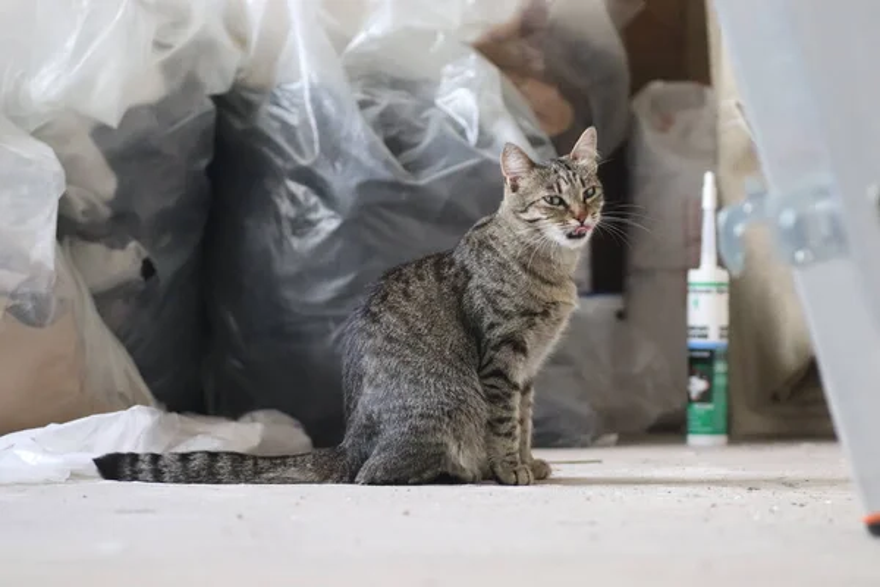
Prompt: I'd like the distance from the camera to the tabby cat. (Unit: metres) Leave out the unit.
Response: 1.73

